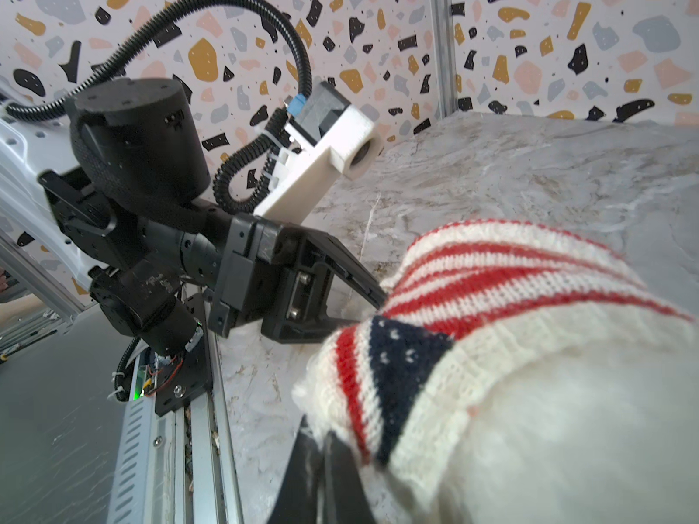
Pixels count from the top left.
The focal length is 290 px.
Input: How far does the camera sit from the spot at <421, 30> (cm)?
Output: I'd estimate 71.4 cm.
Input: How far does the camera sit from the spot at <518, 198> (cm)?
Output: I'd estimate 44.9 cm.
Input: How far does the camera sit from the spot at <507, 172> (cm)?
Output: I'd estimate 50.6 cm.
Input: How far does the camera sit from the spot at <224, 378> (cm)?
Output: I'd estimate 35.0 cm.
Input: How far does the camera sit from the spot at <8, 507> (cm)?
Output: I'd estimate 29.3 cm.
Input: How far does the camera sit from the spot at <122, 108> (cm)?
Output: I'd estimate 13.9 cm.
